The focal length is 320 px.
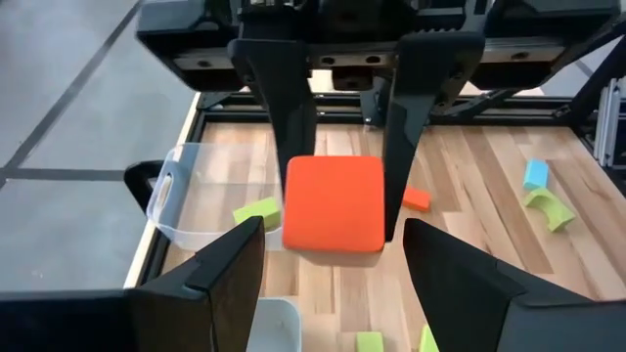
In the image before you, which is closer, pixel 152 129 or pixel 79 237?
pixel 79 237

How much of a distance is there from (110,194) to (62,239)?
0.890 feet

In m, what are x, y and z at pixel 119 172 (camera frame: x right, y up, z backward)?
(-1.014, 0.034, -1.633)

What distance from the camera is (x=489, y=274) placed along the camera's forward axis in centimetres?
6.7

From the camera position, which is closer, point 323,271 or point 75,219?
point 323,271

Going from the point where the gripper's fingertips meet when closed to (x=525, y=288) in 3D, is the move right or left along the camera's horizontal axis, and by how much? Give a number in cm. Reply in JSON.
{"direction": "right", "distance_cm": 3.1}

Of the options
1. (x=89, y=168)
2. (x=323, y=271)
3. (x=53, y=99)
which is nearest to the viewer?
(x=323, y=271)

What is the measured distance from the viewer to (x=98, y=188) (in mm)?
1555

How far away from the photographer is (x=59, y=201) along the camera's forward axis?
1498 millimetres

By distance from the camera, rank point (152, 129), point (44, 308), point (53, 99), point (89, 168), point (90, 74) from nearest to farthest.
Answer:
point (44, 308) → point (89, 168) → point (152, 129) → point (53, 99) → point (90, 74)

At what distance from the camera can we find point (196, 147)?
1.777 ft

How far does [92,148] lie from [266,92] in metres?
2.033

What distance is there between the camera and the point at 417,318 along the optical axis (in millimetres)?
390

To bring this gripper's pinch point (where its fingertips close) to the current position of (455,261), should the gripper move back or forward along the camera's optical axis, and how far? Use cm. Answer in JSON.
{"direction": "back", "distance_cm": 3.4}

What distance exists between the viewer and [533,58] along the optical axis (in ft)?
0.471

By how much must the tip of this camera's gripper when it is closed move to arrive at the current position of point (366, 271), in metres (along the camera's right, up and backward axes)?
(0.059, -0.105, -0.316)

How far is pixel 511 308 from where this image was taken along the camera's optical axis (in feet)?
0.189

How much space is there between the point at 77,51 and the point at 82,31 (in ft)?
1.078

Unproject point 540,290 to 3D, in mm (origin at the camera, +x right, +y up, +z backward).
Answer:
(43, -22, -60)

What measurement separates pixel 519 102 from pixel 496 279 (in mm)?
713

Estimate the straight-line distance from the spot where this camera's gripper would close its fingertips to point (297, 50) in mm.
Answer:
84

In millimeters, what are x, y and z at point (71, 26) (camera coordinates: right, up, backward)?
(-2063, 1292, -2657)

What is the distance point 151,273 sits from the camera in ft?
1.347

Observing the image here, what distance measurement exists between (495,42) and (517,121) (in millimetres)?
583

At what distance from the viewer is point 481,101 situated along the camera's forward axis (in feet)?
1.947

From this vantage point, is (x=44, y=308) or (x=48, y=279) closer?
(x=44, y=308)

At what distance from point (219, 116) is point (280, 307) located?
407 mm
